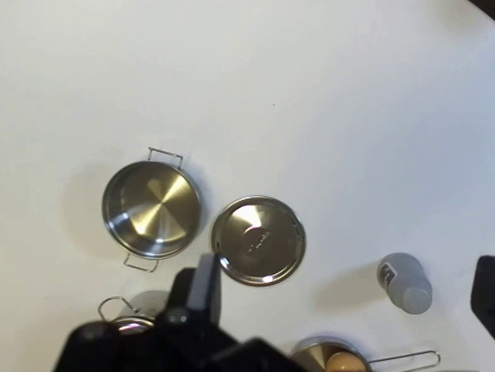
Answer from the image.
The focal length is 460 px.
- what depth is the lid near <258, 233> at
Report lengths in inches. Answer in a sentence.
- The lid near <258, 233> appears at a camera distance of 19.1 in.
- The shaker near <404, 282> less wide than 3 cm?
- No.
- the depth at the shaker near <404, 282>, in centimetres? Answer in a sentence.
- The distance between the lens and the shaker near <404, 282> is 42.2 cm.
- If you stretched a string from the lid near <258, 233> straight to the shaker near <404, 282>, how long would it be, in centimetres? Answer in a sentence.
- distance from the lid near <258, 233> to the shaker near <404, 282> is roughly 15.3 cm
